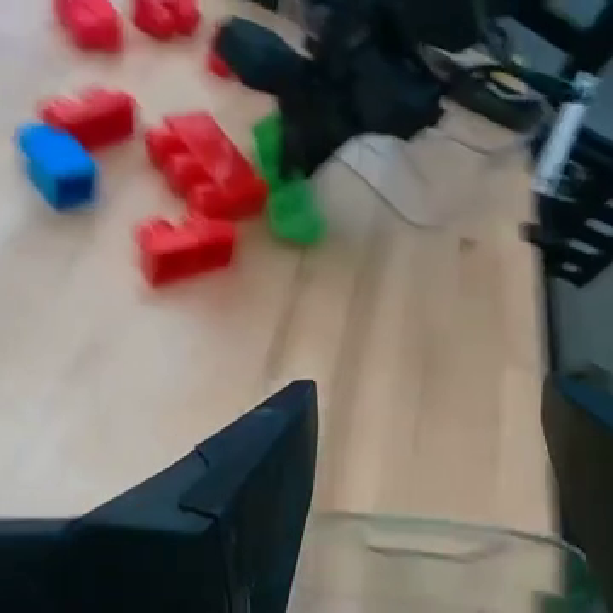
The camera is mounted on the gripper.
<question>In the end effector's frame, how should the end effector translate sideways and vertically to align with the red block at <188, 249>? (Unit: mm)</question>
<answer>Left by 138 mm; down by 33 mm</answer>
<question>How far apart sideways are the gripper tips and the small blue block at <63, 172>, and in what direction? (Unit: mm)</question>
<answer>Left by 216 mm</answer>
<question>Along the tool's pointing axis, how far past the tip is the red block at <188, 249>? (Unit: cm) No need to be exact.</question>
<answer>About 27 cm</answer>
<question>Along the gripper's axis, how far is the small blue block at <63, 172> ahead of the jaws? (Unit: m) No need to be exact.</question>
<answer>About 0.28 m</answer>
